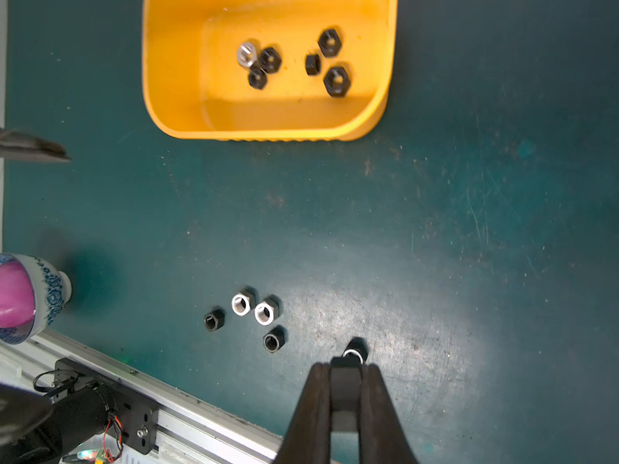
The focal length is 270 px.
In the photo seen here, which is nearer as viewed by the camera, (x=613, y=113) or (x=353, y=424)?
(x=353, y=424)

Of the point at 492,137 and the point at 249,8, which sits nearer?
the point at 492,137

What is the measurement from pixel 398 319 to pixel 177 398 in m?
0.315

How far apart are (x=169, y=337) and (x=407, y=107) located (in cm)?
39.8

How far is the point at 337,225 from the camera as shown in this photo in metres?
0.287

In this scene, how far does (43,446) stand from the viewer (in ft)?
1.113

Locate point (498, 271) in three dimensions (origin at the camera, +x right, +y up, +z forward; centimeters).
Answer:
(17.3, -3.3, 22.8)

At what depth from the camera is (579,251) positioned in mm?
203

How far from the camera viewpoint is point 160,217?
1.260 ft

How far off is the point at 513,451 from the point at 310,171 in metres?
0.318

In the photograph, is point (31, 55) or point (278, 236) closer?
point (278, 236)

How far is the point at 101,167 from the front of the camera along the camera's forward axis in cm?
42.3

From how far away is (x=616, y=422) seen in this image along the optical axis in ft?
0.651

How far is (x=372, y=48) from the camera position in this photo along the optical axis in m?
0.261

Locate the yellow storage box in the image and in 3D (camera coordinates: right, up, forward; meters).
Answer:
(179, 75), at (-0.141, 0.160, 0.312)

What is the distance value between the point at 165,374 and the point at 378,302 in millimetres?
312

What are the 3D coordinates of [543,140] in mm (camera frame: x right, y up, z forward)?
(202, 73, 210)

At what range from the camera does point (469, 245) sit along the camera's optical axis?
0.237m
